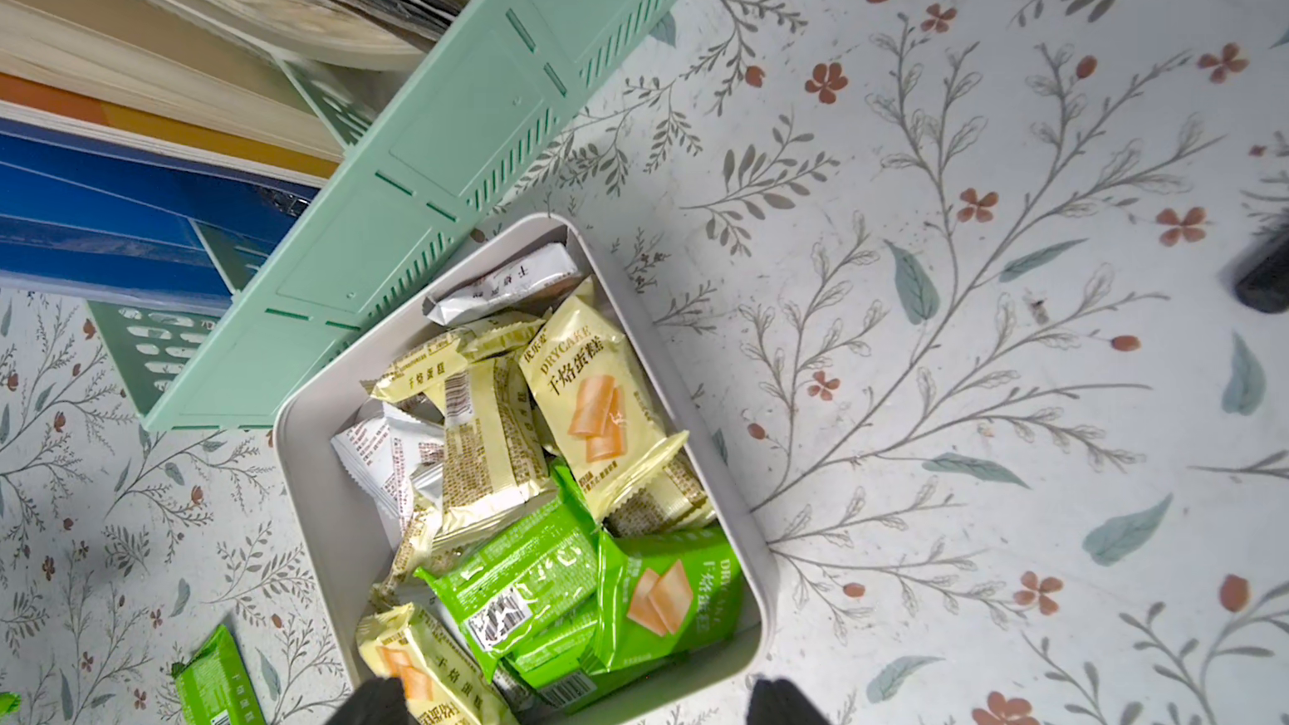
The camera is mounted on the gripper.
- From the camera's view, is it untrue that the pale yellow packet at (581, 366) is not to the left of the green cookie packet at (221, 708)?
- No.
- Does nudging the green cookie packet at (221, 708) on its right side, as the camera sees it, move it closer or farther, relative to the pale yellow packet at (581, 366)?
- Farther.
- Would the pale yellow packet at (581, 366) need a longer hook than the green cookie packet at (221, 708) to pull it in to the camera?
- No.
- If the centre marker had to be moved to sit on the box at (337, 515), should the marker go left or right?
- Left.
